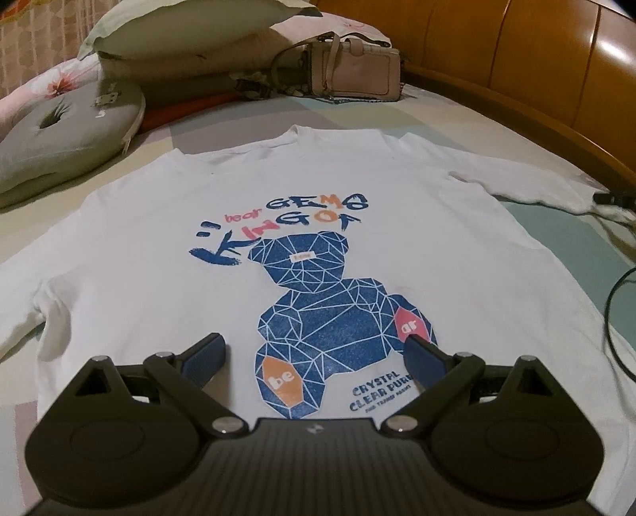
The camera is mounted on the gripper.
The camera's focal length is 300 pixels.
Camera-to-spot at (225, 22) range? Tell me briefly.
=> I'd estimate 0.389 m.
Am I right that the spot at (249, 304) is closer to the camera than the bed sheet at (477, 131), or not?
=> yes
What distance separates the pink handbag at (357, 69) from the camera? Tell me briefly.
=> It's 0.537 m away.
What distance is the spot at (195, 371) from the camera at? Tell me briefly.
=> Its depth is about 0.117 m.
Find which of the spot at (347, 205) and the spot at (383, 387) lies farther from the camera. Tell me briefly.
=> the spot at (347, 205)
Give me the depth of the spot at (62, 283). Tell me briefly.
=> 0.173 m, roughly.
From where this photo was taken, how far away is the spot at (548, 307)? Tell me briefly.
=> It's 0.175 m away.
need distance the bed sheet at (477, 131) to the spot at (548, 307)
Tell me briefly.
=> Estimated: 0.465 m.
